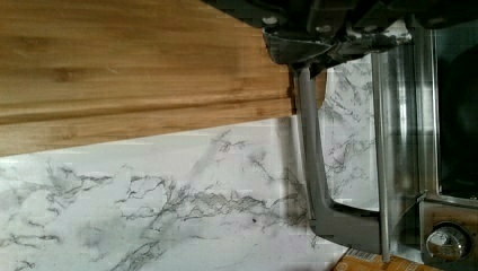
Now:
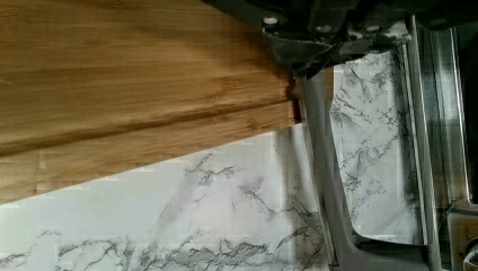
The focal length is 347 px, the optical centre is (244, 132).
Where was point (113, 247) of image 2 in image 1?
[162, 182]
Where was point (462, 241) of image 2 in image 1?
[429, 224]
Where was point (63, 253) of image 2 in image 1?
[133, 181]
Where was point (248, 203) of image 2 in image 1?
[254, 169]
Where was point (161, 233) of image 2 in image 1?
[193, 179]
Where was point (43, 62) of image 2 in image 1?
[136, 62]
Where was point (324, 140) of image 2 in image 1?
[311, 127]
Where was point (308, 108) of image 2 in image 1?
[301, 104]
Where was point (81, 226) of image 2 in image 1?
[145, 165]
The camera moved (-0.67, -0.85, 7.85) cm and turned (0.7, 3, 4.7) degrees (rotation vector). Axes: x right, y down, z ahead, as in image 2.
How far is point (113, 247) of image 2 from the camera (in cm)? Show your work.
Same point in image 1: (162, 182)
Lens distortion: small
With the camera's turn undone = (162, 182) rotated by (-0.7, -3, -4.7) degrees = (147, 194)
Shift in y = 194 − 247 = -53 px
Pixels from centre = 194 − 132 = 62 px
Depth = (focal length × move down − pixels from centre × move ahead) / shift = (347 × (-0.85) − 62 × 7.85) / (-53) = (-294.95 − 486.7) / (-53) = -781.65 / (-53) = 14.7 cm
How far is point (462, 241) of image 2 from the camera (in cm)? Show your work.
Same point in image 1: (429, 224)
Lens distortion: small
With the camera's turn undone = (429, 224) rotated by (-0.7, -3, -4.7) degrees = (414, 212)
Shift in x = 414 − 462 = -48 px
Pixels from centre = 414 − 244 = 170 px
Depth = (focal length × move right − pixels from centre × move ahead) / shift = (347 × (-0.67) − 170 × 7.85) / (-48) = (-232.49 − 1334.5) / (-48) = -1566.99 / (-48) = 32.6 cm
